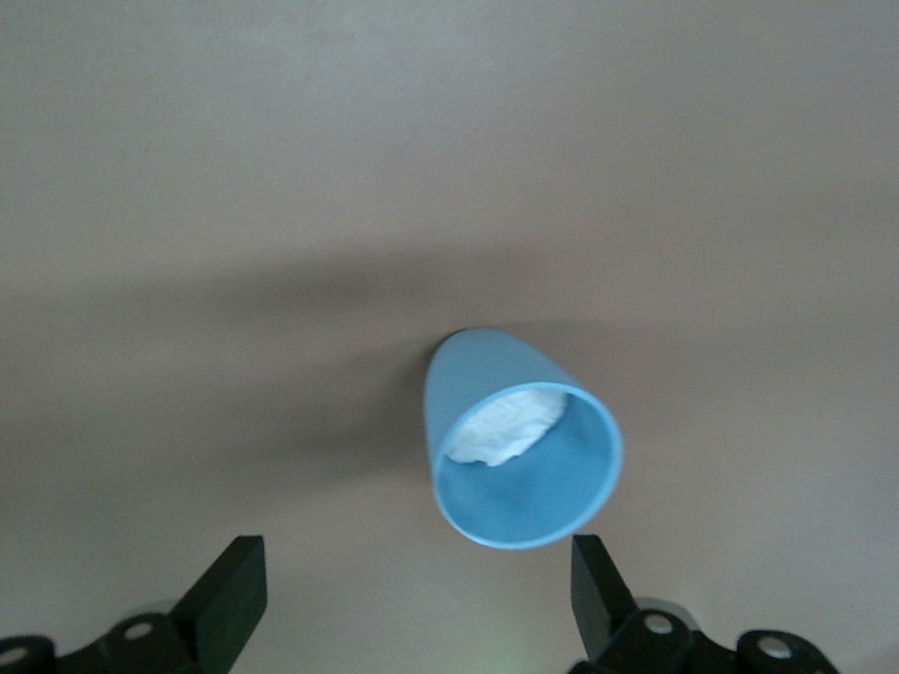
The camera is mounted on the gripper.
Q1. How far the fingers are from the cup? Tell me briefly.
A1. The distance from the fingertips to the cup is 0.101 m.

